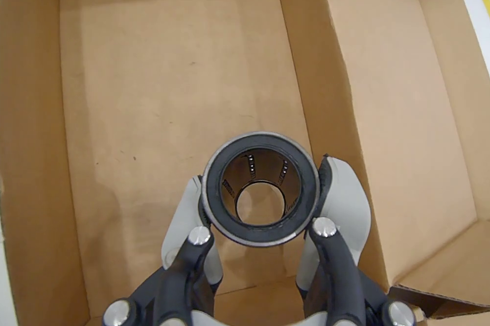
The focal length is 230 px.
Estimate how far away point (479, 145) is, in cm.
26.5
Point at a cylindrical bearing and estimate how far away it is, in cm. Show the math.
Location: (310, 186)
Edges: (226, 236), (296, 143)
Size in pixels = √((296 - 226)² + (236 - 143)²) = 116 px
True size ≈ 5.4 cm
Distance = focal length × true size / size in pixels = 230 × 5.4 / 116 = 10.7 cm
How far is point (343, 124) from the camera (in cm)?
16.8
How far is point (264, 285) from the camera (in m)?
0.194
